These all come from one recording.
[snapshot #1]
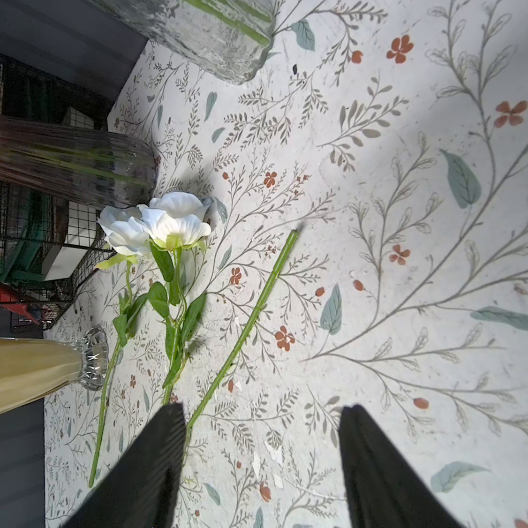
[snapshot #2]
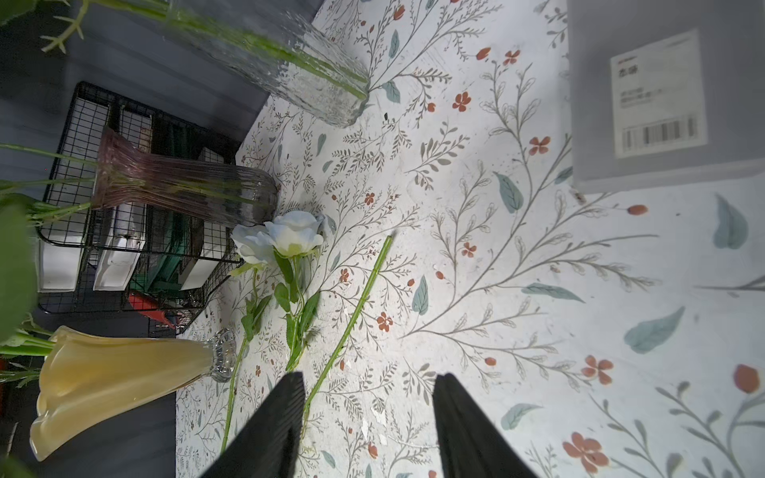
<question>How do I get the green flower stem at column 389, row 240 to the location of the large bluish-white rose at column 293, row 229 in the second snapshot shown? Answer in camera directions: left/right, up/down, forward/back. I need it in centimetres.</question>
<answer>left: 11.1, then up: 1.0, then forward: 5.9</answer>
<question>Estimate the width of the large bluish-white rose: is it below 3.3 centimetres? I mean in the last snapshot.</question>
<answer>No</answer>
